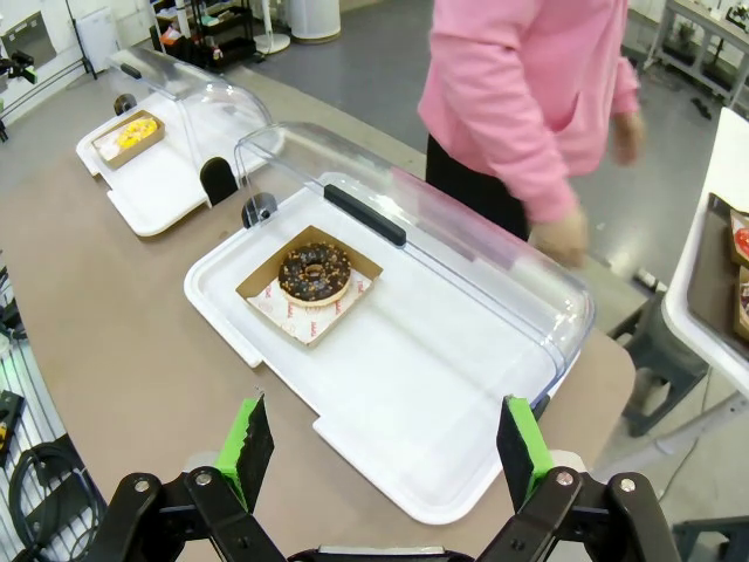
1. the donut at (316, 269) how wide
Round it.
9 cm.
